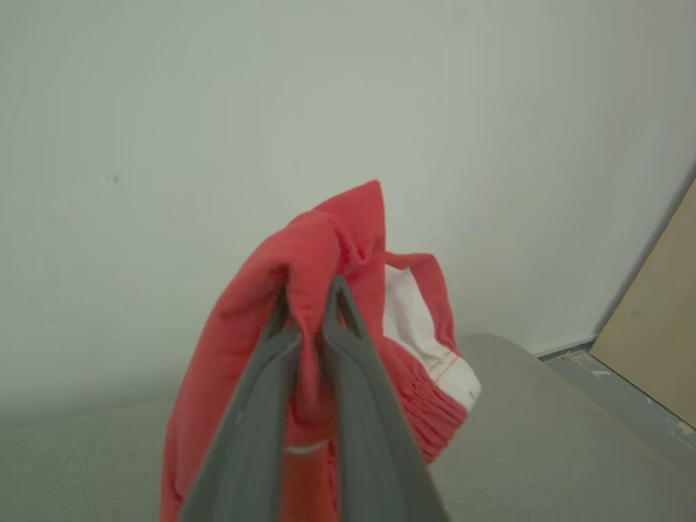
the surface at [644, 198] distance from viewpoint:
42.3 inches
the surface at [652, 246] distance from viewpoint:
48.1 inches
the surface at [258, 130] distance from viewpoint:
19.5 inches
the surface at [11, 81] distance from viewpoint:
13.2 inches
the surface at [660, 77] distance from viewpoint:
34.9 inches
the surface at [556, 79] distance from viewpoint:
28.6 inches
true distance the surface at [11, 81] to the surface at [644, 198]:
55.9 inches
